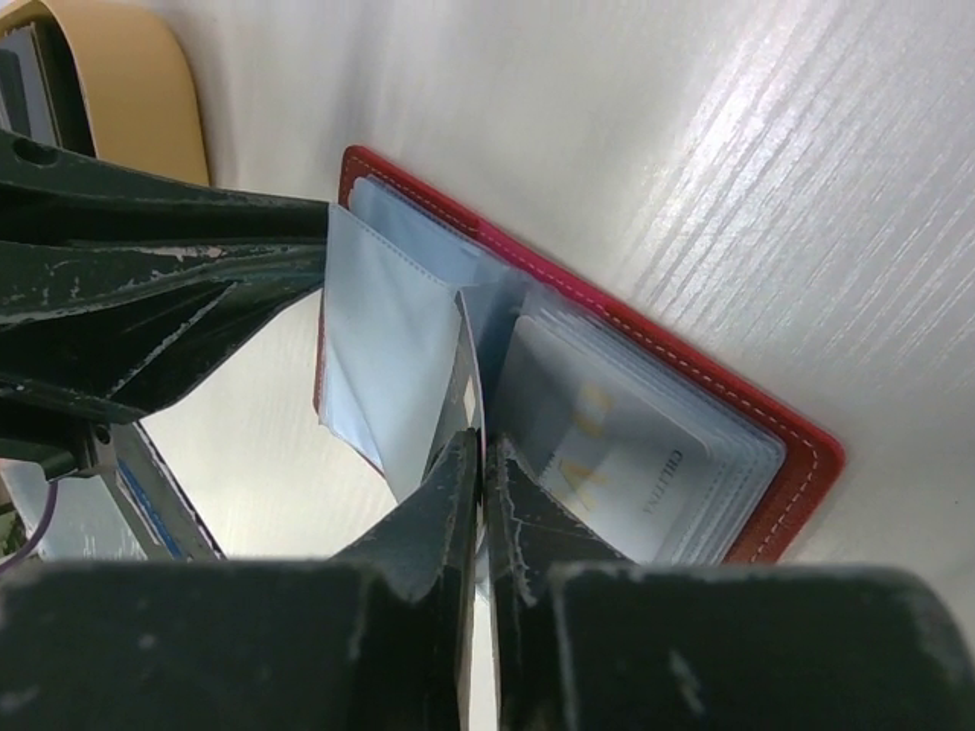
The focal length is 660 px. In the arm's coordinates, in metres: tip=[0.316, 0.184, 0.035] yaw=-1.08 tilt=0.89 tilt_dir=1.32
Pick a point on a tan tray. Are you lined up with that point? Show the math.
Tan tray: at (130, 64)
Where the gripper would land if lowered straight down: (517, 425)
Gap right in the image ≈ -0.172 m
Gap up in the image ≈ 0.091 m
Image right, in the arm's axes = (cos(yaw), sin(yaw)) = (cos(-1.08), sin(-1.08)) = (0.471, -0.882)
Image up, in the arm's axes = (-sin(yaw), cos(yaw)) = (0.882, 0.471)
Move = gap right * image right + gap up * image up = -0.172 * (0.471, -0.882) + 0.091 * (0.882, 0.471) = (-0.001, 0.195) m
New position = tip + move = (0.316, 0.184) + (-0.001, 0.195) = (0.315, 0.379) m
Length of the move = sqrt((-0.001)^2 + 0.195^2) = 0.195 m
Lined up (within 0.02 m)? 0.195 >= 0.02, so no
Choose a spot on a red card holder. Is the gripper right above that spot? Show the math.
Red card holder: at (812, 456)
Where the gripper would land if lowered straight down: (517, 425)
Gap right in the image ≈ 0.063 m
Gap up in the image ≈ 0.008 m (measured in the arm's xy plane; from this camera angle, the point appears below the landing spot)
Image right, in the arm's axes = (cos(yaw), sin(yaw)) = (cos(-1.08), sin(-1.08)) = (0.471, -0.882)
Image up, in the arm's axes = (-sin(yaw), cos(yaw)) = (0.882, 0.471)
Move = gap right * image right + gap up * image up = 0.063 * (0.471, -0.882) + 0.008 * (0.882, 0.471) = (0.037, -0.052) m
New position = tip + move = (0.316, 0.184) + (0.037, -0.052) = (0.353, 0.132) m
Length of the move = sqrt(0.037^2 + (-0.052)^2) = 0.064 m
Lined up (within 0.02 m)? 0.064 >= 0.02, so no
